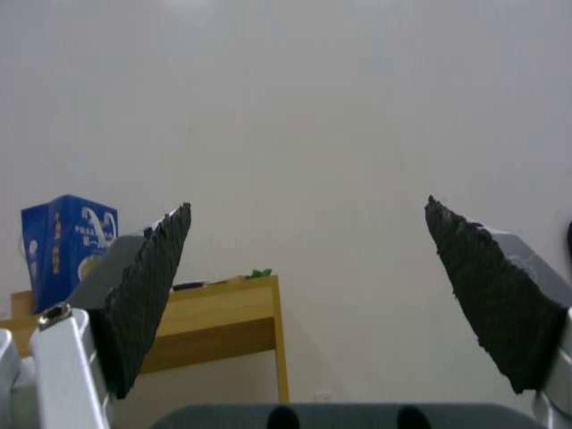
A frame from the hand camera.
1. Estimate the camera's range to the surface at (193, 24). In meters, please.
Depth: 1.596 m.
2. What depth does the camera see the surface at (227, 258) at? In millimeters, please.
Roughly 1462 mm from the viewpoint.
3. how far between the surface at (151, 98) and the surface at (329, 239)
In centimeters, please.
Roughly 110.2 cm in a straight line.
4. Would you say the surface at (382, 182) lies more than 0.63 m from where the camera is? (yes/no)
yes
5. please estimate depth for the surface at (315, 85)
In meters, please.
Roughly 1.600 m from the viewpoint.
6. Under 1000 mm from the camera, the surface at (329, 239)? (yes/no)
no
